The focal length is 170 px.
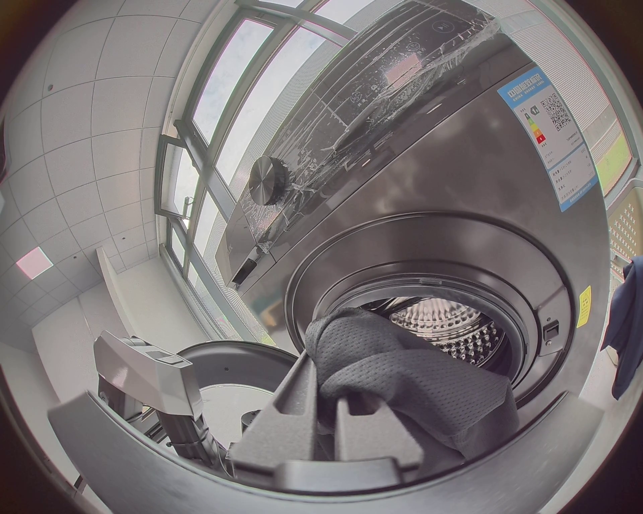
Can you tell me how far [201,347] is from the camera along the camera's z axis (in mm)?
276

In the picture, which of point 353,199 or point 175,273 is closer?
point 353,199

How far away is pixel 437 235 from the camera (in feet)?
0.452

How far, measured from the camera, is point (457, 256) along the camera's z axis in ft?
0.446

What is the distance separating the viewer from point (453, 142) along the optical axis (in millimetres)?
97

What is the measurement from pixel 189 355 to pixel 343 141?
42.5 cm

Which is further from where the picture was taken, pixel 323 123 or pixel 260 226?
pixel 260 226

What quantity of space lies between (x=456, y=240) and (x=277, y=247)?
0.209m

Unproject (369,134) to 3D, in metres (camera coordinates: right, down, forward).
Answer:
(0.039, -0.101, 0.123)

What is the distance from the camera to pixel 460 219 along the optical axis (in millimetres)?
119

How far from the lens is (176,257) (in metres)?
3.174

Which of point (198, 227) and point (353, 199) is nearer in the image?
point (353, 199)

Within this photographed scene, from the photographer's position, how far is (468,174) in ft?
0.332

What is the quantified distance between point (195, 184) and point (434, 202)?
2.277 meters

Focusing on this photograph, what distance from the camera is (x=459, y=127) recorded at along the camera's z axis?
0.294ft

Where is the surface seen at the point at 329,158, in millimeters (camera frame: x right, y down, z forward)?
(6, -89, 145)

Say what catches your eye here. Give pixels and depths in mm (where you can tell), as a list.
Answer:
- dark grey garment [408,379]
- blue cloth [627,327]
- steel drum [449,325]
- washing machine [429,181]: 119 mm

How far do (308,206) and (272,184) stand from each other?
0.158 feet
